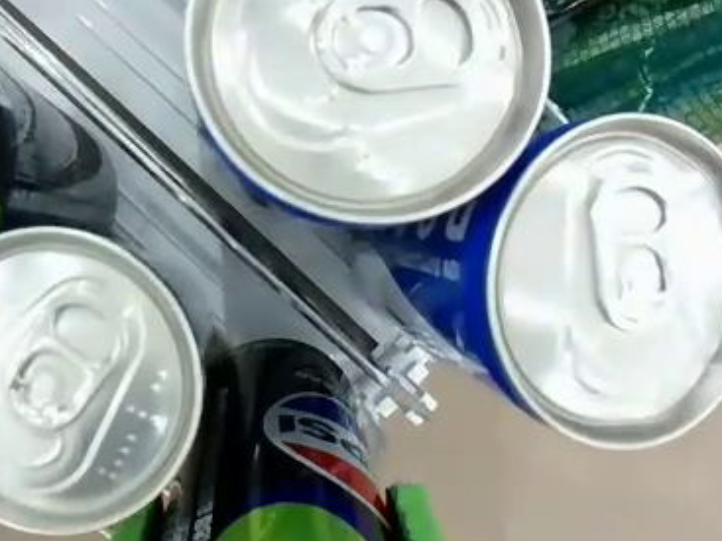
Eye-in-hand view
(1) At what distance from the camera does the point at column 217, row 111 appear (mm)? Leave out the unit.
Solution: 95
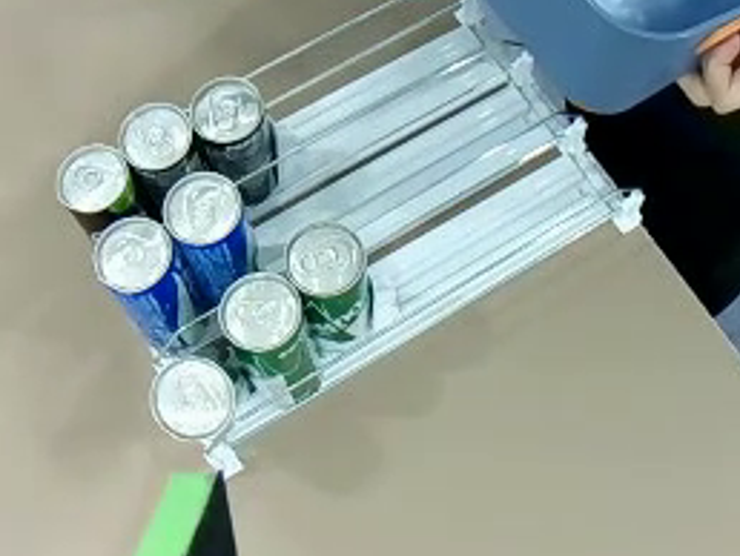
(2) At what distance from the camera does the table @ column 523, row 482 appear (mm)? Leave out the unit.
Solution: 731
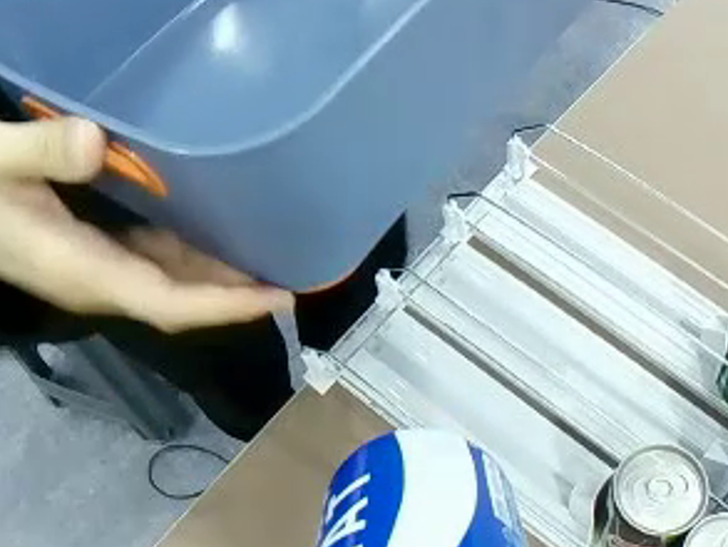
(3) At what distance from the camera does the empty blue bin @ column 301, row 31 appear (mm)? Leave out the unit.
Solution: 464
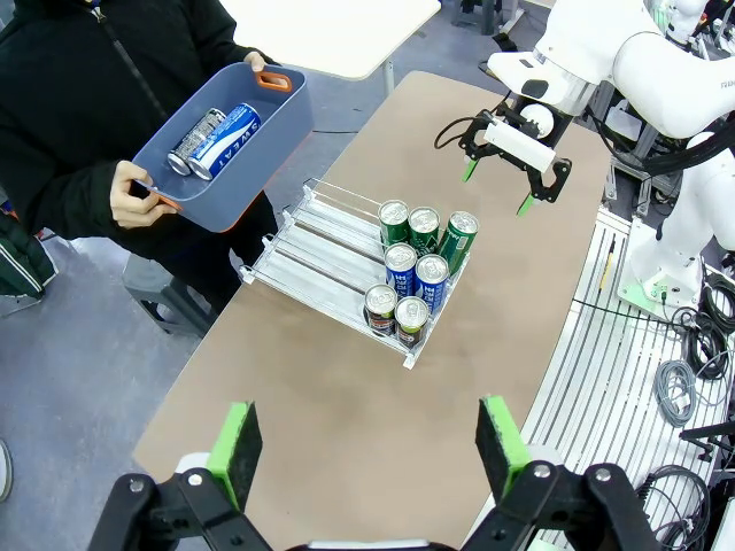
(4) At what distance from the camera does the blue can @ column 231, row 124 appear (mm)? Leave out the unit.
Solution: 603
